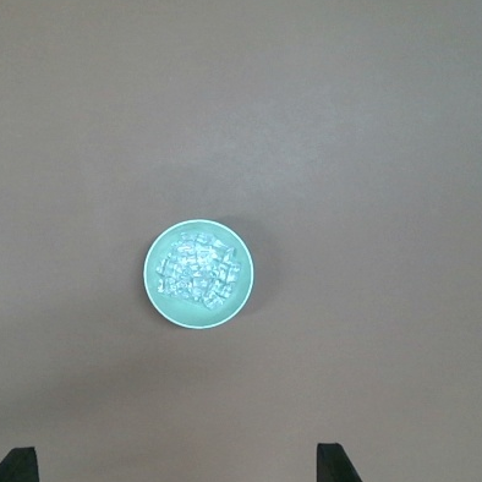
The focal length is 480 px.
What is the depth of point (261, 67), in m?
0.596
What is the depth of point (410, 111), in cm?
60.7
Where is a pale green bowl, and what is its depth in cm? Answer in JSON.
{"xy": [191, 316], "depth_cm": 60.8}
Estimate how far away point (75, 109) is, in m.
0.598
